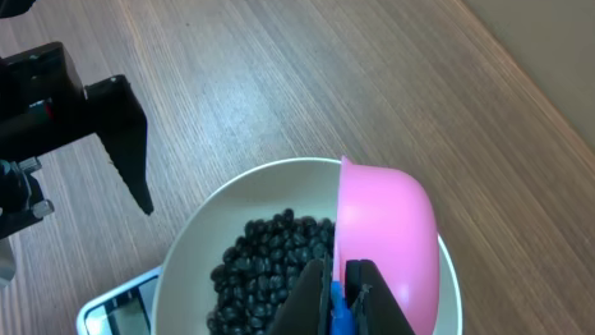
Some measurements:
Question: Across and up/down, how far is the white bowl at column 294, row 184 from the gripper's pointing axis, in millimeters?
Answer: Left: 34 millimeters, then down: 81 millimeters.

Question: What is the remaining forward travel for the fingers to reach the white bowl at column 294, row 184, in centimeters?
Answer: 17 centimeters.

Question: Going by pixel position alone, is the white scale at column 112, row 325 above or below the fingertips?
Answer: Below.

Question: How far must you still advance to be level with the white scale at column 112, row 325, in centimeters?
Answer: 12 centimeters.

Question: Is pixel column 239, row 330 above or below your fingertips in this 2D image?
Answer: Below.

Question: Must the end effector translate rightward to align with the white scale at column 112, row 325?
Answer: No.

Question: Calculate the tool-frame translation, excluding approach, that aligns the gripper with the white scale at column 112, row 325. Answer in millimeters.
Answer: Left: 157 millimeters, then down: 166 millimeters.

